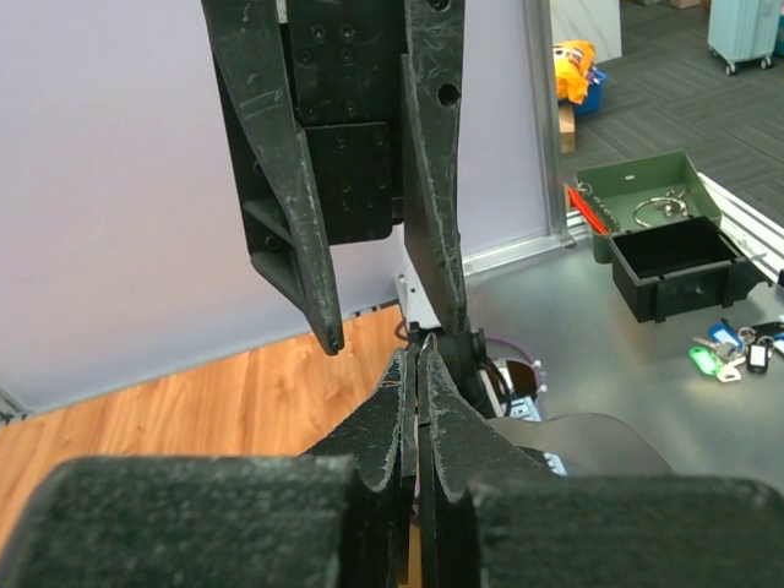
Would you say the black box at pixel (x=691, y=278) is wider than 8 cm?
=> Yes
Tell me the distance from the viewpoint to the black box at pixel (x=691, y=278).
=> It's roughly 0.678 m from the lens.
